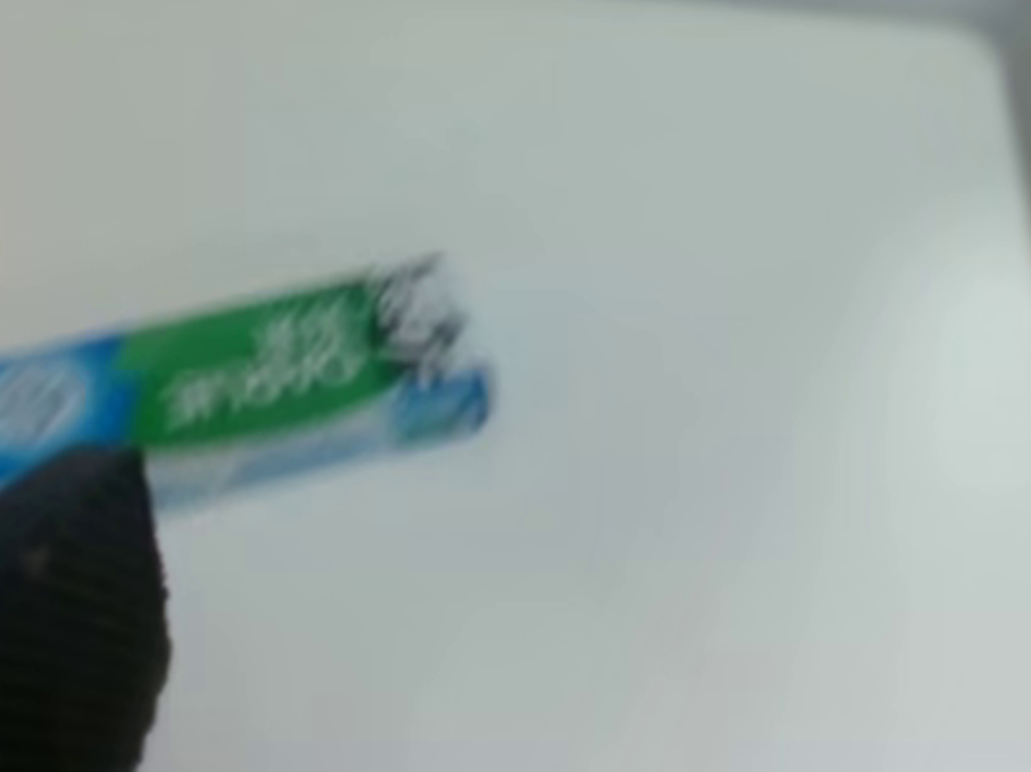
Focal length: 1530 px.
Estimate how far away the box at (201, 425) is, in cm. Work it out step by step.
True size ≈ 6.4 cm
Endpoints: (177, 319), (217, 493)
Size in the image = √((217 − 177)² + (493 − 319)²) = 179 px
Distance = focal length × true size / size in the image = 1530 × 6.4 / 179 = 54.7 cm
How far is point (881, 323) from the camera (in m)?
0.66
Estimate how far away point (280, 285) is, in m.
0.63
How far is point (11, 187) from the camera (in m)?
0.64
